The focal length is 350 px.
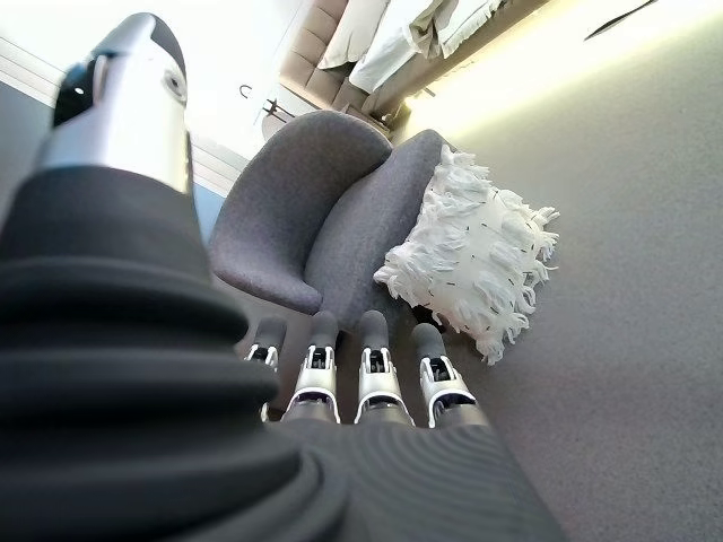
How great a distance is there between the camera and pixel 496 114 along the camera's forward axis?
1365mm

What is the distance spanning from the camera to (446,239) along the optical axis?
2.555ft

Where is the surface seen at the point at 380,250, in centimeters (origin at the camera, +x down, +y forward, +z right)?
(0.1, 87.9, 11.1)

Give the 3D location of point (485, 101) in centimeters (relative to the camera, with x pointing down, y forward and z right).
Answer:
(-61.5, 147.7, 61.8)

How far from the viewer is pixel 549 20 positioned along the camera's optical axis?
4.007 feet

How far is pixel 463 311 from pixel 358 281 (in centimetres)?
25.0

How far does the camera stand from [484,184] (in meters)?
0.814

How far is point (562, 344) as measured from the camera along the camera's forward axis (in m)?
0.753

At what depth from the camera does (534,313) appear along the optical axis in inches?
32.94

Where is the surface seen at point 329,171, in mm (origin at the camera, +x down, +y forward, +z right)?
(-288, 1281, -25)

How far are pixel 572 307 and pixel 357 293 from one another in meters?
0.464

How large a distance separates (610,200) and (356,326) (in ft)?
2.127

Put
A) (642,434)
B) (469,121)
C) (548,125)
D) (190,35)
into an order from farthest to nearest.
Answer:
(190,35)
(469,121)
(548,125)
(642,434)

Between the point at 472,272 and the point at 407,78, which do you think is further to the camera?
the point at 407,78

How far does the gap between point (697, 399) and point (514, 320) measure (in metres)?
0.320

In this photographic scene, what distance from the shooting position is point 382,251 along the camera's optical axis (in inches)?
34.70

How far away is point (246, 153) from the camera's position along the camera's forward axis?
7.494ft

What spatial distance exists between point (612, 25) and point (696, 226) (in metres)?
0.749

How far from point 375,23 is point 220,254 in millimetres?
1886

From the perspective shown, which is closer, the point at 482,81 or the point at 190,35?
the point at 482,81

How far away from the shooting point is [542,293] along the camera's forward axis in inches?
33.21

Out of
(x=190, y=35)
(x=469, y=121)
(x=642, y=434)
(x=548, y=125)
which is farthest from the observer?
(x=190, y=35)

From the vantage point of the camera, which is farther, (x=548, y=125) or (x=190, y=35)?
(x=190, y=35)
